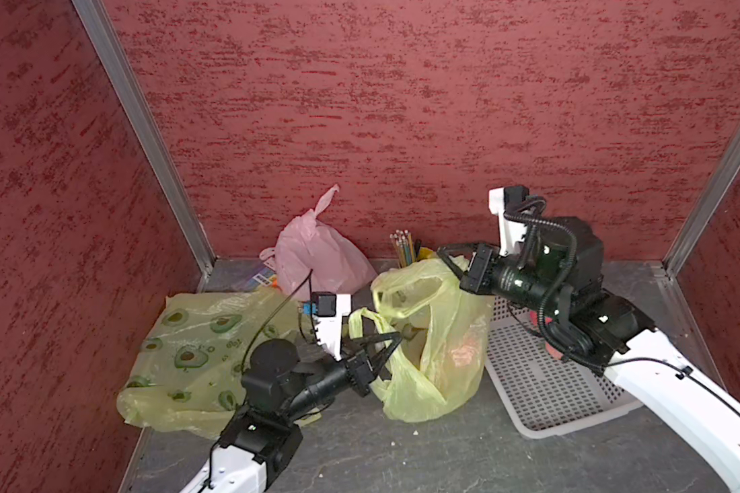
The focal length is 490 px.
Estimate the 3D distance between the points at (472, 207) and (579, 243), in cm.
62.8
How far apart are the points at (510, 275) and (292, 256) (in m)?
0.570
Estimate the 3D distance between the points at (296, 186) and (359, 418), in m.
0.533
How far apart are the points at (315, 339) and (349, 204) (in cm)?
55.4
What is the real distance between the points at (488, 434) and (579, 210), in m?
0.566
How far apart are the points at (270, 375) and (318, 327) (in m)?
0.110
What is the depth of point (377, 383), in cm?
72.2
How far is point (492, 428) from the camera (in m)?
0.952
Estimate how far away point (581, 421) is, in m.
0.850
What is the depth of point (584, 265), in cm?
51.7
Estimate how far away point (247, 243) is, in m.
1.223
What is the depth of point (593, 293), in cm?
57.9
